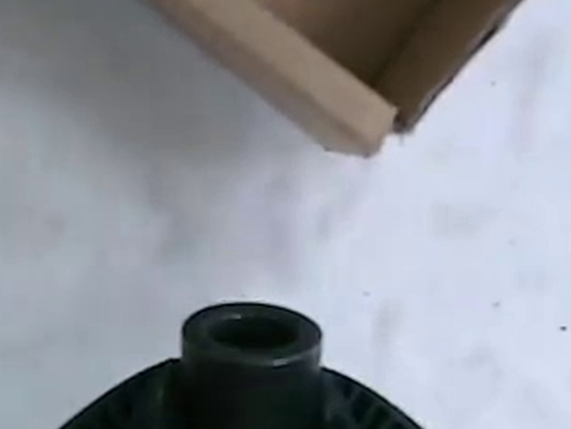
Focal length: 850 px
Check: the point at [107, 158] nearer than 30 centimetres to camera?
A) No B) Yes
B) Yes
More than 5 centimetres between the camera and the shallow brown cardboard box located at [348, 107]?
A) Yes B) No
A) Yes
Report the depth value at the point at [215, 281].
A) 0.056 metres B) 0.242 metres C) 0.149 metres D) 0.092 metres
C) 0.149 metres
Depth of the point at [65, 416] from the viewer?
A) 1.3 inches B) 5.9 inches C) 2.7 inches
B) 5.9 inches
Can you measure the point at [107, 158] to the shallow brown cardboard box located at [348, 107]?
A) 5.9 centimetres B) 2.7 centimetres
A) 5.9 centimetres
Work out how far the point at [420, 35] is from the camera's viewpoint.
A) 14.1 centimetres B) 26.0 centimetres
A) 14.1 centimetres
